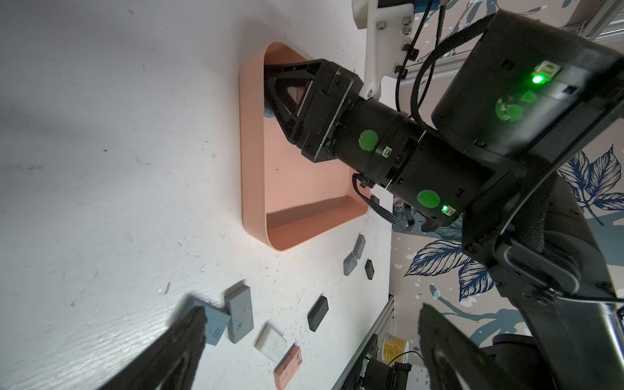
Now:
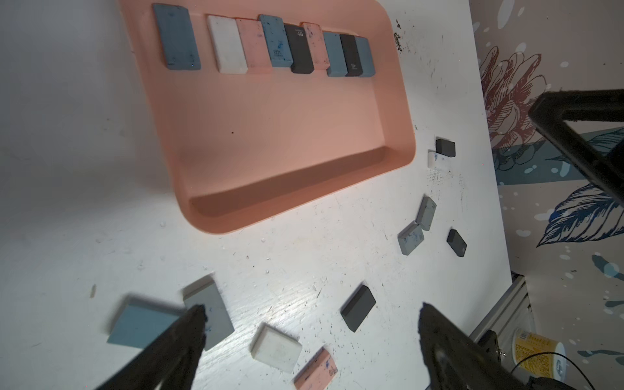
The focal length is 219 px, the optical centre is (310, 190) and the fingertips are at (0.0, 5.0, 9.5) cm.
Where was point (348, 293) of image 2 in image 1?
[313, 302]
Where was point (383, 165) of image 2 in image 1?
[347, 209]
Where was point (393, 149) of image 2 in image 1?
[352, 199]
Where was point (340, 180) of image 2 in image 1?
[327, 217]
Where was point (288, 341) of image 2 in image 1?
[280, 337]
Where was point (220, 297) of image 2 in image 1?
[250, 299]
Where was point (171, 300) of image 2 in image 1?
[216, 300]
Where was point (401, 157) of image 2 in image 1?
[359, 207]
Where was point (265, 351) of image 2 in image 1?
[267, 344]
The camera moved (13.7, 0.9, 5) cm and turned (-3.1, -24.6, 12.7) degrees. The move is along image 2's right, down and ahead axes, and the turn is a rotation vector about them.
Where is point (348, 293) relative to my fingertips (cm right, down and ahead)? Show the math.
In image 1: (313, 302)
Lens distortion: small
With the camera's turn undone = (313, 302) rotated by (3.1, 24.6, -12.7) degrees = (439, 286)
Disparity in x = 439 - 348 = 91 px
Pixels from centre = 439 - 310 = 129 px
Depth = (focal length · move right - pixels from centre · move ahead) / disparity = (219 · 13.7 - 129 · 5) / 91 = (3000.3 - 645) / 91 = 2355.3 / 91 = 25.9 cm
Right of the camera ≈ 4.4 cm
Down from the camera ≈ 11.3 cm
Offset = (right, down, depth) - fingertips = (4.4, 11.3, 25.9) - (0.0, 5.0, 9.5) = (4.4, 6.3, 16.4) cm
Would the fingertips close on that exact spot? no
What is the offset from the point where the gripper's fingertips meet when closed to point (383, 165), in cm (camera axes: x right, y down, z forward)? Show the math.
In image 1: (347, 209)
Lens distortion: small
With the camera's turn undone = (347, 209) rotated by (3.1, 24.6, -12.7) degrees = (460, 177)
Disparity in x = 460 - 383 = 77 px
Pixels from centre = 460 - 310 = 150 px
Depth = (focal length · move right - pixels from centre · move ahead) / disparity = (219 · 13.7 - 150 · 5) / 77 = (3000.3 - 750) / 77 = 2250.3 / 77 = 29.2 cm
Right of the camera = (x - centre x) · depth / focal length = (383 - 310) · 29.2 / 219 = 9.7 cm
Down from the camera = (y - centre y) · depth / focal length = (165 - 190) · 29.2 / 219 = -3.3 cm
Offset = (right, down, depth) - fingertips = (9.7, -3.3, 29.2) - (0.0, 5.0, 9.5) = (9.7, -8.3, 19.7) cm
Would the fingertips close on that exact spot? no
